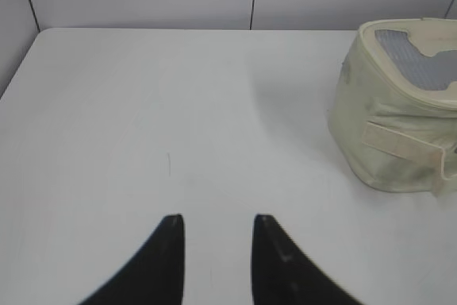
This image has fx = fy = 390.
Relative to the TCP, is the bag at (397, 115) off to the right? (yes/no)
=> yes
How much more forward travel do the fingers need to be level with the bag at (397, 115), in millimetres? Roughly is fine.
=> Around 258 millimeters to go.
